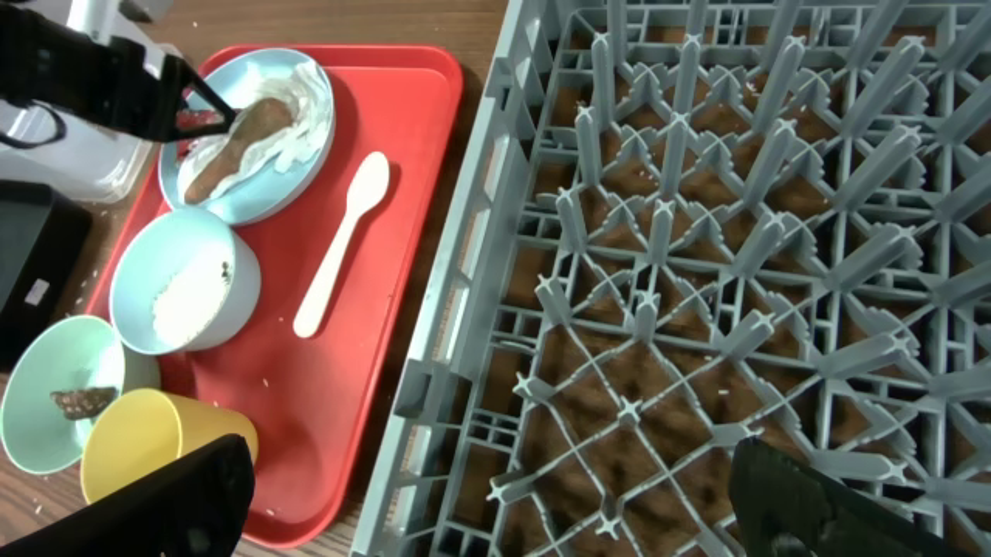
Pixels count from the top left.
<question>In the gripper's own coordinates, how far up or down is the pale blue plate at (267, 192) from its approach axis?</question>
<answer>Down 4.4 centimetres.</answer>
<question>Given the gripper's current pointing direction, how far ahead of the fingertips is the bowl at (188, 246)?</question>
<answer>32.3 centimetres.</answer>
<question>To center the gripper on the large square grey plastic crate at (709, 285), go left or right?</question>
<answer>Right.</answer>
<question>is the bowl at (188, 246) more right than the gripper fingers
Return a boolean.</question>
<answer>False</answer>
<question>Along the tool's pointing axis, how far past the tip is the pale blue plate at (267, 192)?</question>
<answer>36.1 centimetres.</answer>
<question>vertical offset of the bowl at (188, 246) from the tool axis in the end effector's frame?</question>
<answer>Down 8.1 centimetres.</answer>
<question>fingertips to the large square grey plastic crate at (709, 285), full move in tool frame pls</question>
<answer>Right 13.7 centimetres, down 6.5 centimetres and forward 21.5 centimetres.</answer>
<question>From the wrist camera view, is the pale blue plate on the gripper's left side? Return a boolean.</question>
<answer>True</answer>
